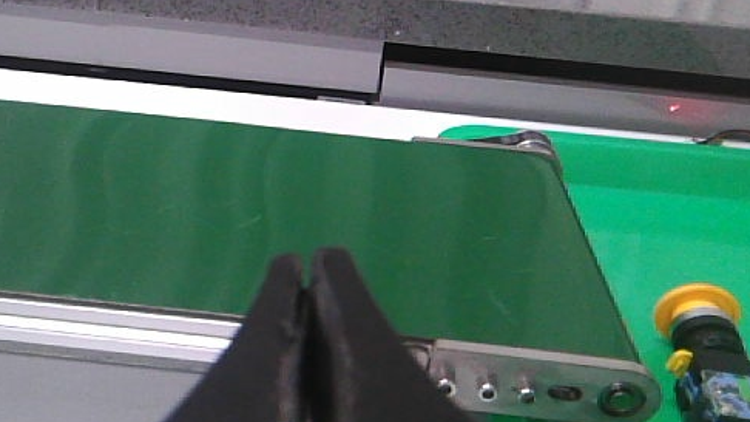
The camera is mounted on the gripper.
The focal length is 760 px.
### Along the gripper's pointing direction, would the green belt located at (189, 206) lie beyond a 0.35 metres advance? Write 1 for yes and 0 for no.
0

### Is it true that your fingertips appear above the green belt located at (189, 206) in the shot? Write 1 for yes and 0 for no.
0

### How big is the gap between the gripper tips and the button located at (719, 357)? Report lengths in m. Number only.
0.282

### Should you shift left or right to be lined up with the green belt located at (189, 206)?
left

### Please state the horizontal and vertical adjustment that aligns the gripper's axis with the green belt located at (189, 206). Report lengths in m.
0.057 to the left and 0.090 down

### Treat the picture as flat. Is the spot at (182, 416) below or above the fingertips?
below

